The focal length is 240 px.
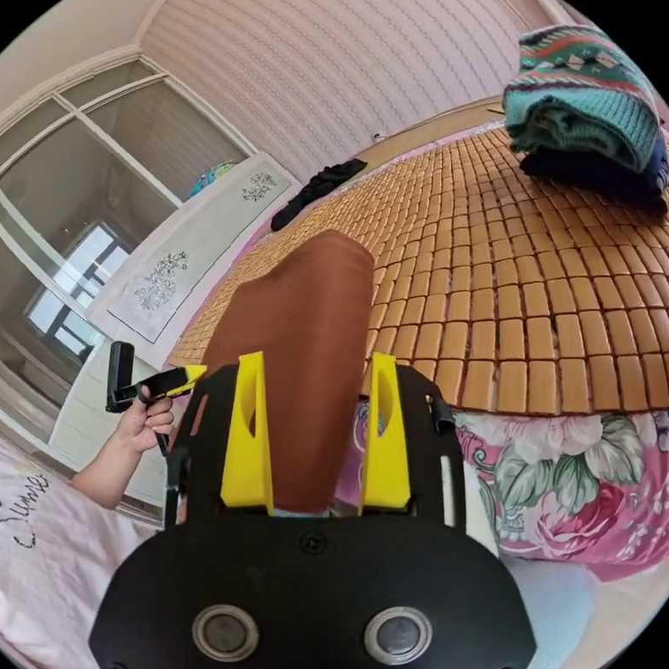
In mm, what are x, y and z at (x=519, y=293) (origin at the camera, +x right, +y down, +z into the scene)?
(182, -43, 197)

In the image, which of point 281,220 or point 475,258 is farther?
point 281,220

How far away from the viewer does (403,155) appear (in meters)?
0.801

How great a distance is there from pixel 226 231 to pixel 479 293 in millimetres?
1664

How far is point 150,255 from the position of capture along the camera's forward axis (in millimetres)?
1137

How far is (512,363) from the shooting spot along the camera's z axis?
165 mm

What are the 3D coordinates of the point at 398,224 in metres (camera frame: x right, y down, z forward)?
(0.124, -0.209, 0.429)

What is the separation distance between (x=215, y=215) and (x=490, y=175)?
1.629m

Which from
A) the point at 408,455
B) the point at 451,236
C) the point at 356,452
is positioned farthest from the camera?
the point at 451,236

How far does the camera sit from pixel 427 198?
16.98 inches

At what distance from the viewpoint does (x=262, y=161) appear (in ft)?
5.672

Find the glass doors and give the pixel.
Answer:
(64, 225)

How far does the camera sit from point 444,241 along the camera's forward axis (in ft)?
1.021

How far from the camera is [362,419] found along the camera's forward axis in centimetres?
22.6

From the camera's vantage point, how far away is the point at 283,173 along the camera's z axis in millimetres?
1845

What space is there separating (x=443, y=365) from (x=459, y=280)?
4.40 inches

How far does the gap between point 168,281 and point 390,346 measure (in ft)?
4.712

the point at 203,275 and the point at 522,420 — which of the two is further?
the point at 203,275
